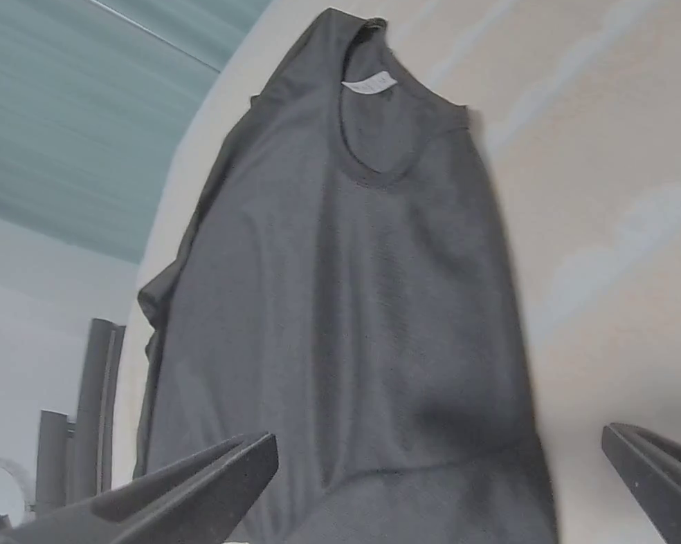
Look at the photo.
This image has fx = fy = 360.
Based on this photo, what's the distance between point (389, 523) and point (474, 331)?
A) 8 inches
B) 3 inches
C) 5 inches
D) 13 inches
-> B
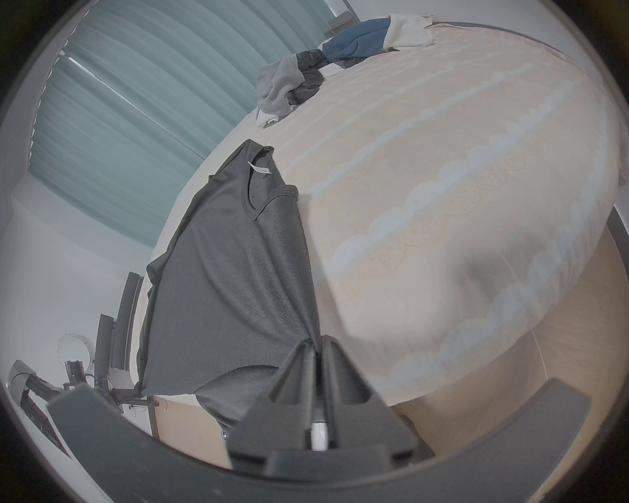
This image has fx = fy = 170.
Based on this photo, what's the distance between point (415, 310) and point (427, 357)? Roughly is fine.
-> 1 inch
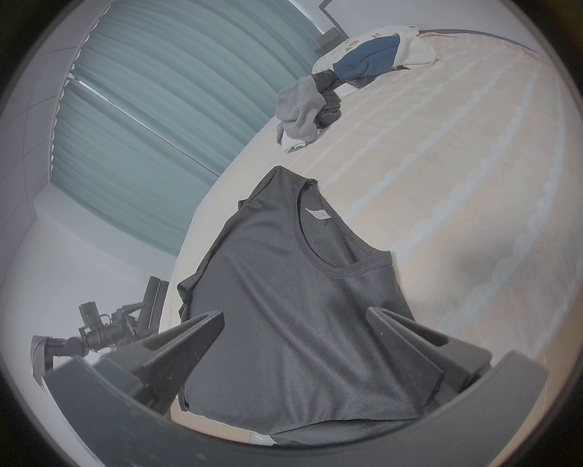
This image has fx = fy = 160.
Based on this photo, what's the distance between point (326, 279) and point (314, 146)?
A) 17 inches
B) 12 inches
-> B
